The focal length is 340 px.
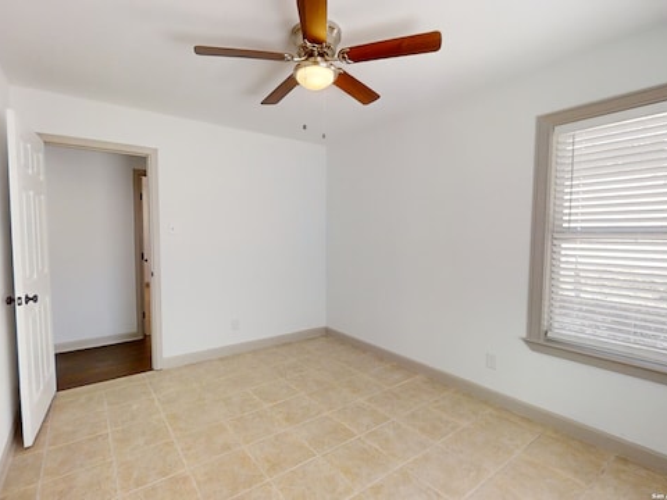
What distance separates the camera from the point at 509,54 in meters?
2.16

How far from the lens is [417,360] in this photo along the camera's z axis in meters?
3.23

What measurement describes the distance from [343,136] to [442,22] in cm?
211

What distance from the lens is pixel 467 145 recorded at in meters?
2.78

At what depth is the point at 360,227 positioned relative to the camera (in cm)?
378

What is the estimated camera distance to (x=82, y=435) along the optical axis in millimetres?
2047

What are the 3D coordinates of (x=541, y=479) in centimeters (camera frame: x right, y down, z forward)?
(110, 123, 190)

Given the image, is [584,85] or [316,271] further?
[316,271]

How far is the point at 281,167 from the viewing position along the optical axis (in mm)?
3826

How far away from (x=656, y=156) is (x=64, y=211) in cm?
494

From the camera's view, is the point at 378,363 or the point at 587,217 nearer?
the point at 587,217

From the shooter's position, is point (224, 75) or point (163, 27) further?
point (224, 75)

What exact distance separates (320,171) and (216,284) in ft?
6.09

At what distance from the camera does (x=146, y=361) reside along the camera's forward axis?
129 inches

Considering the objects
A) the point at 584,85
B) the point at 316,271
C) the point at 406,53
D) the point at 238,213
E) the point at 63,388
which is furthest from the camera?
the point at 316,271

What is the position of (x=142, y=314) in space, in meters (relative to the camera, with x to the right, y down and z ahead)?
(-2.38, 0.80, 3.98)

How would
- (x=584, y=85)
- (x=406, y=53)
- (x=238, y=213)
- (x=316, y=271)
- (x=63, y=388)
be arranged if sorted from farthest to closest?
(x=316, y=271) → (x=238, y=213) → (x=63, y=388) → (x=584, y=85) → (x=406, y=53)

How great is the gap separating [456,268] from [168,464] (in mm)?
2466

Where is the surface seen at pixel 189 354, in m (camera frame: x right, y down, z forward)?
(-1.44, 1.04, 3.24)

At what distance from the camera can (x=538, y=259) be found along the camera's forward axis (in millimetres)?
2431

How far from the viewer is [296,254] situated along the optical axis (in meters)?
4.02

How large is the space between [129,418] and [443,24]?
10.3 feet

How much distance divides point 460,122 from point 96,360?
4089mm
